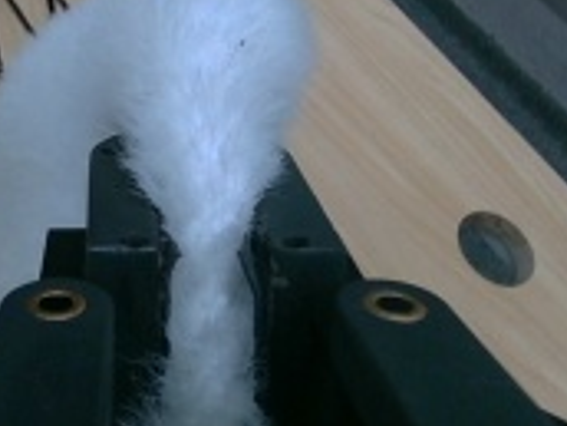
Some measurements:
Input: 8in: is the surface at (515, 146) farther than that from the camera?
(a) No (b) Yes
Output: (b)
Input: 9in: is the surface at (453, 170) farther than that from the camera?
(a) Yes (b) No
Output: (a)
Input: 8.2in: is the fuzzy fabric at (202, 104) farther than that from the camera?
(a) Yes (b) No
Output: (b)
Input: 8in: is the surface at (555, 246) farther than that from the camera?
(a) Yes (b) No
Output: (a)
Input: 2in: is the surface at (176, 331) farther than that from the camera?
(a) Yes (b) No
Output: (a)
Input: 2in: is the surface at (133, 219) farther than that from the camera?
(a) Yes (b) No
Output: (a)
